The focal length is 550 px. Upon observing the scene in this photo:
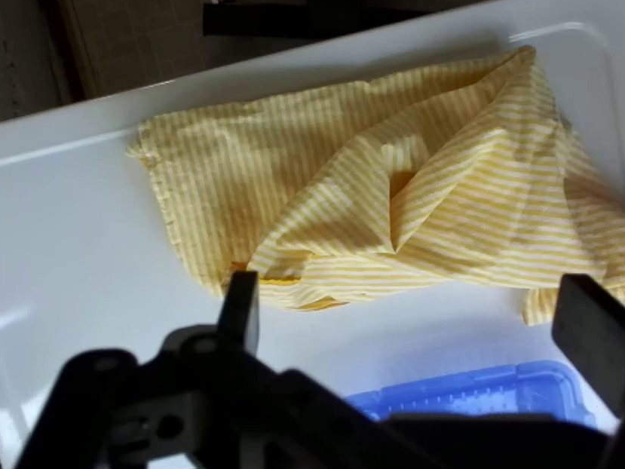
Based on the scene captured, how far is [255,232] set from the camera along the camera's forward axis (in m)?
0.505

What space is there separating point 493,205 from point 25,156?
0.453m

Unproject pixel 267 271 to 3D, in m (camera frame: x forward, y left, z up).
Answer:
(0.479, 0.039, -0.032)

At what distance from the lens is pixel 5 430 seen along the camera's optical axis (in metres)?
0.598

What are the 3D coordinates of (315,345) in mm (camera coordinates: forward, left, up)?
(569, -3, -114)

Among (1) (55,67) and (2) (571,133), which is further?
(1) (55,67)

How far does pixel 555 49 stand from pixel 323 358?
0.373 metres

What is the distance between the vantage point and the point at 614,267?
1.565ft

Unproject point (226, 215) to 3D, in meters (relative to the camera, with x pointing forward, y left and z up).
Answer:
(0.500, 0.078, 0.017)

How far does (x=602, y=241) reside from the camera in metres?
0.481

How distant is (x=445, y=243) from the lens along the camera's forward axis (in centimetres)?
47.5

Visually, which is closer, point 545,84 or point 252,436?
point 252,436

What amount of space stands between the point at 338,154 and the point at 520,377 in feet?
0.898

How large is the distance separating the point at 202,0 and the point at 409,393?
1.218 m

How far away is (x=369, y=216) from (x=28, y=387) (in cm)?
41.6

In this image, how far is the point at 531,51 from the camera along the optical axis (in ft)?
1.585

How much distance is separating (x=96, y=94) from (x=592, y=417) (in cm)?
137.5

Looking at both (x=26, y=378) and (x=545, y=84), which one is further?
(x=26, y=378)

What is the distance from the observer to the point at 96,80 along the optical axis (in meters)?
1.469

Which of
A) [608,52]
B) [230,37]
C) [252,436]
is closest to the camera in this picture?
[252,436]

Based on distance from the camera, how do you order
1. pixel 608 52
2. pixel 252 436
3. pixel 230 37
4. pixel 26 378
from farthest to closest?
pixel 230 37
pixel 26 378
pixel 608 52
pixel 252 436

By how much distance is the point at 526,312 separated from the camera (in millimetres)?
542

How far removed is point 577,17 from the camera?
0.515 meters
